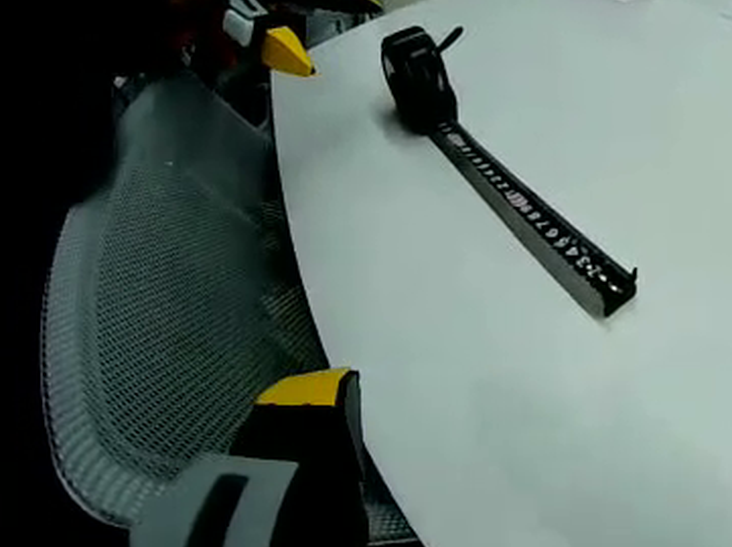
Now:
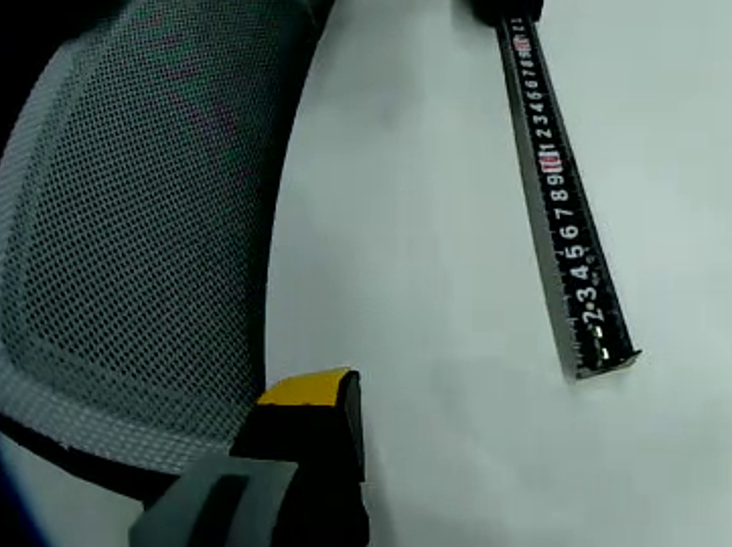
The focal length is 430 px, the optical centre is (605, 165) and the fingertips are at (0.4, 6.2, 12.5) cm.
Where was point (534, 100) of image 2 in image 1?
[485, 169]
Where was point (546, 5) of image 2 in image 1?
[459, 106]
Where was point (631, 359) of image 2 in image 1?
[634, 285]
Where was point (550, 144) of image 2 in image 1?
[512, 191]
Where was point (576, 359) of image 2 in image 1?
[598, 299]
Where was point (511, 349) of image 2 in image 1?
[541, 341]
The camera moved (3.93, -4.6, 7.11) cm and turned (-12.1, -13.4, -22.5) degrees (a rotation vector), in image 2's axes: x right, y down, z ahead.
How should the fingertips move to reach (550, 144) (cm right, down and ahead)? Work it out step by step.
Match in image 1: (512, 191)
Lens distortion: small
Corrected for the turn = (512, 191) rotated by (12.1, 13.4, 22.5) degrees = (626, 84)
Shift in x = 626 − 550 = 76 px
Pixels from centre = 626 − 605 = 21 px
Depth = (focal length × move right − pixels from centre × move ahead) / shift = (430 × 3.93 − 21 × 7.11) / 76 = (1689.9 − 149.31) / 76 = 1540.59 / 76 = 20.3 cm
Right of the camera = (x − centre x) × depth / focal length = (550 − 605) × 20.3 / 430 = -2.6 cm
Down from the camera = (y − centre y) × depth / focal length = (144 − 165) × 20.3 / 430 = -1.0 cm
From the fingertips = (right, down, depth) − fingertips = (-2.6, -1.0, 20.3) − (0.4, 6.2, 12.5) = (-3.0, -7.2, 7.8) cm
Between the fingers? no
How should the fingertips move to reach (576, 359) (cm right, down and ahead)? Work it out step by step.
Match in image 1: (598, 299)
Lens distortion: large, but it mostly cancels out here
Corrected for the turn = (598, 299) rotated by (12.1, 13.4, 22.5) degrees = (664, 214)
Shift in y = 214 − 359 = -145 px
Pixels from centre = 214 − 165 = 49 px
Depth = (focal length × move down − pixels from centre × move ahead) / shift = (430 × (-4.6) − 49 × 7.11) / (-145) = (-1978 − 348.39) / (-145) = -2326.39 / (-145) = 16.0 cm
Right of the camera ≈ -1.2 cm
Down from the camera ≈ 7.9 cm
From the fingertips = (right, down, depth) − fingertips = (-1.2, 7.9, 16.0) − (0.4, 6.2, 12.5) = (-1.6, 1.7, 3.5) cm
Between the fingers? no
